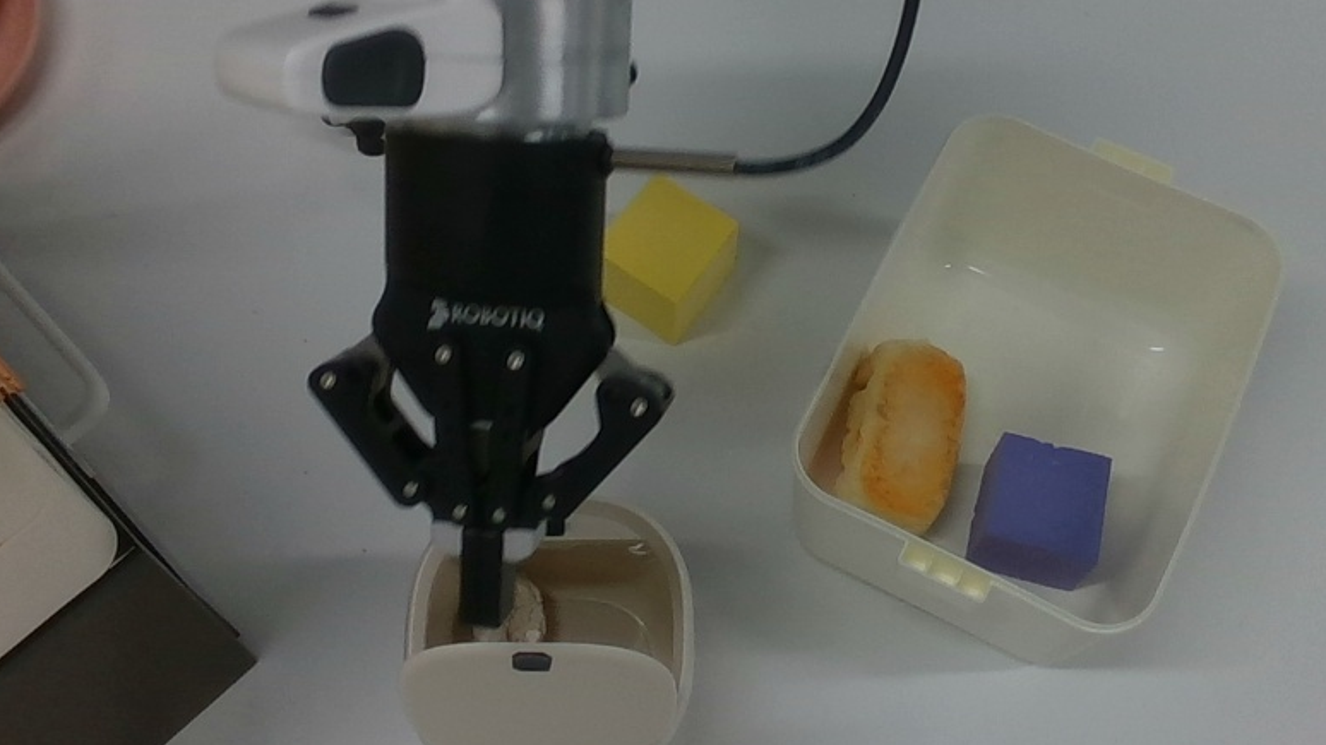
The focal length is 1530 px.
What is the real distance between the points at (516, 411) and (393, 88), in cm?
12.2
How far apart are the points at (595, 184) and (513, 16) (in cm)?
6.5
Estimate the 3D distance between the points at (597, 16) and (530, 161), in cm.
5.0
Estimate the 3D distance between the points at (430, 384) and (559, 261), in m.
0.065
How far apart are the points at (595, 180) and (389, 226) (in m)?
0.070
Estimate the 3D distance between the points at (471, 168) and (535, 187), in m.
0.021
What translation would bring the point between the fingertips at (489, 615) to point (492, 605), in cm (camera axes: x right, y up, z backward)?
0.3, 0.6, 1.3
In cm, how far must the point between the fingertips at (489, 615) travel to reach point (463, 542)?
3.2
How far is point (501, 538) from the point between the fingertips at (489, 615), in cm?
3.5
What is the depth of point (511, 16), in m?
0.465
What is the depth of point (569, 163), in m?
0.492
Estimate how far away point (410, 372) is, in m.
0.526
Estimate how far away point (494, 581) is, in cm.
53.7
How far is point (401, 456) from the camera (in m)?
0.532
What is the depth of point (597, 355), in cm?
51.6
